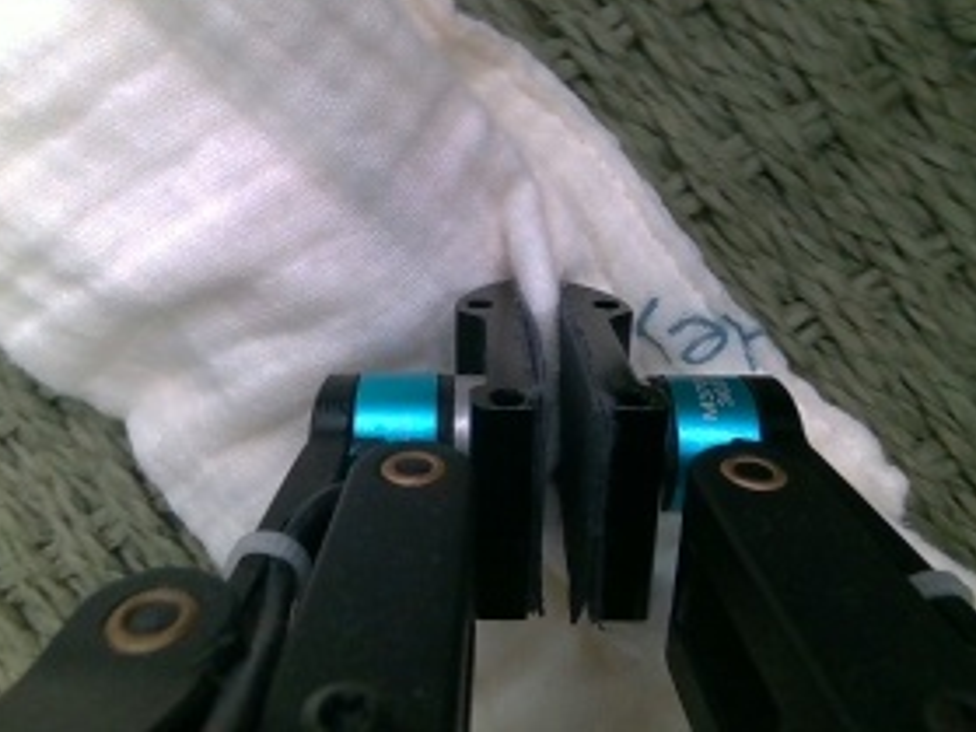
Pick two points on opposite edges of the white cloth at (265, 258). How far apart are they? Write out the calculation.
True size ~ 8.3 cm
Edges: (112, 412), (490, 33)
Size in pixels = sqrt((490 - 112)**2 + (412 - 33)**2) = 535 px
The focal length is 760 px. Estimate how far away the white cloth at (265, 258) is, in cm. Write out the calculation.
Depth = focal length * true size / size in pixels = 760 * 8.3 / 535 = 11.8 cm
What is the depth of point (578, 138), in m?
0.11
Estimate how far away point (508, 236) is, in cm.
9.9
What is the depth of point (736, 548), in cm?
6.2
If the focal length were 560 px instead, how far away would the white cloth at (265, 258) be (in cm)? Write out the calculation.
Depth = focal length * true size / size in pixels = 560 * 8.3 / 535 = 8.7 cm
